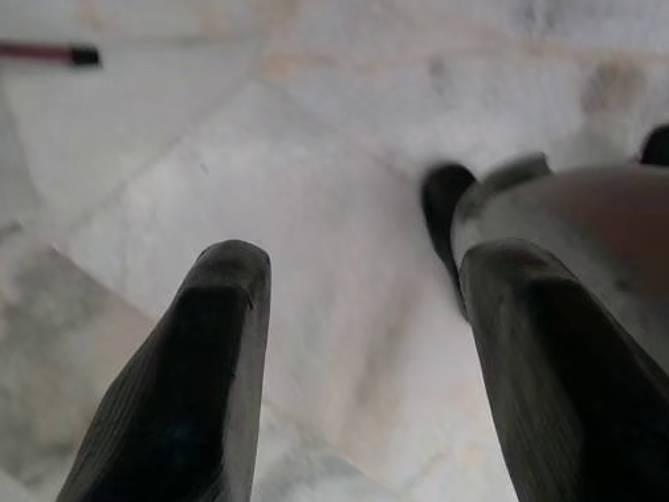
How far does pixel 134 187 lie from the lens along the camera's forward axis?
645mm

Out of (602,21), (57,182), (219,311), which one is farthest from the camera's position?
(57,182)

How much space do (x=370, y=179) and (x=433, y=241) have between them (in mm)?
102

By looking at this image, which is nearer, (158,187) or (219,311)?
(219,311)

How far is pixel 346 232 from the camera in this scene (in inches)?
24.95

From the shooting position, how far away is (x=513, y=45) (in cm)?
59.1

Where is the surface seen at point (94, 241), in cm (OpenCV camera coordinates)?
(-29.5, -1.1, 65.9)

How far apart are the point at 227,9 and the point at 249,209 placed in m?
0.231

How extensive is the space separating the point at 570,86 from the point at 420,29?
17.9 cm

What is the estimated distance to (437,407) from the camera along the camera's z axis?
25.71 inches

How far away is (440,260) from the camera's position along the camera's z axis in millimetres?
630

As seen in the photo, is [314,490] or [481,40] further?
[314,490]

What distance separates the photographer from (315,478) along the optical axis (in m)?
0.684

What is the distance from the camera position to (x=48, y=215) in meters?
0.659

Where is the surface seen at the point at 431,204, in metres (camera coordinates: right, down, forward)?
(0.109, -0.052, 0.609)

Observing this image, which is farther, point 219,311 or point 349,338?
point 349,338

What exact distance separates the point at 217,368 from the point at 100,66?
26.13 inches

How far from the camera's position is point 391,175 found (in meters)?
0.621

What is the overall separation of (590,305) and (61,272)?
70.7cm

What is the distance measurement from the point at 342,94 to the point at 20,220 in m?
0.427

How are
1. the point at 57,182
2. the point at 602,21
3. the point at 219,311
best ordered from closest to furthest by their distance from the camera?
the point at 219,311 < the point at 602,21 < the point at 57,182

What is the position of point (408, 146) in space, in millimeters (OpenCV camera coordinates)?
(85, -120, 615)

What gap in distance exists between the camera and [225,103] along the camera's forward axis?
62.1 cm
